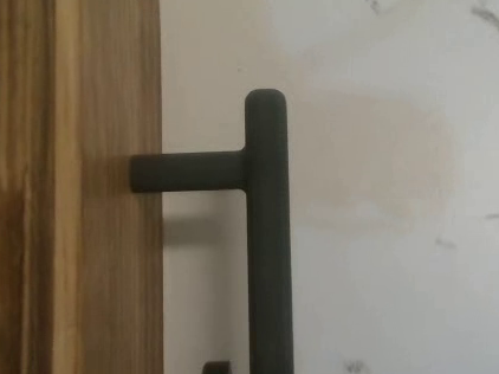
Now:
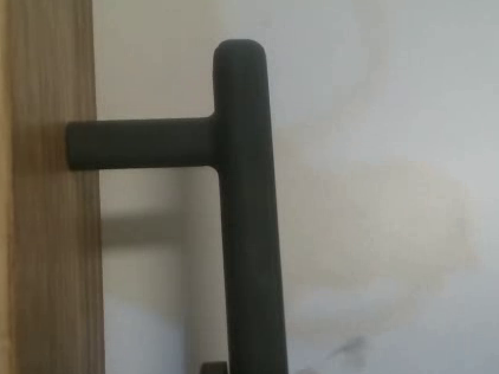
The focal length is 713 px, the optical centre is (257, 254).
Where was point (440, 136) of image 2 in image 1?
out of view
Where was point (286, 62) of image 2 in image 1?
out of view
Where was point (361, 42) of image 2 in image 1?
out of view
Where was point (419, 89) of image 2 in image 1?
out of view
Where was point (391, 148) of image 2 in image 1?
out of view
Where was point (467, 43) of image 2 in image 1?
out of view
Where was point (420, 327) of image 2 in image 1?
out of view
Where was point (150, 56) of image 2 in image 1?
out of view
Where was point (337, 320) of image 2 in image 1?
out of view
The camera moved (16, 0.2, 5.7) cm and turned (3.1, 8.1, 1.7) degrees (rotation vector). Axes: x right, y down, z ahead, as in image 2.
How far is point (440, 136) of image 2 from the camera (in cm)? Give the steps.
In image 1: out of view, so can't triangulate
Depth ≈ 27.4 cm
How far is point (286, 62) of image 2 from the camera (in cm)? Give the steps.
In image 1: out of view, so can't triangulate
Depth ≈ 27.5 cm
